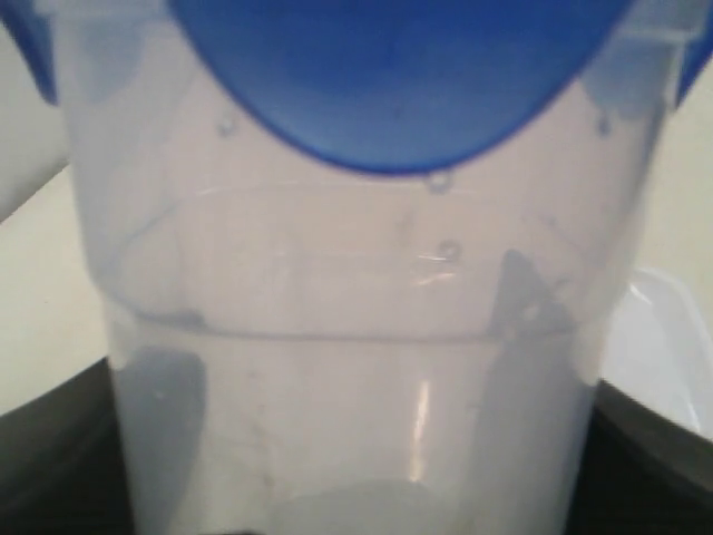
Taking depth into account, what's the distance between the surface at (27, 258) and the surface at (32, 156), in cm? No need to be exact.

about 14 cm

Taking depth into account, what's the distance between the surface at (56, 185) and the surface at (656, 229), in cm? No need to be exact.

about 47 cm

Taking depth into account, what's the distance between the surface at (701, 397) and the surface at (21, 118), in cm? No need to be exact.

about 54 cm

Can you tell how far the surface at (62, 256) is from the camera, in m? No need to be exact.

about 0.40 m

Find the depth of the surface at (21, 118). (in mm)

about 484 mm

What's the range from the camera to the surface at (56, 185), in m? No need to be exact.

about 0.49 m

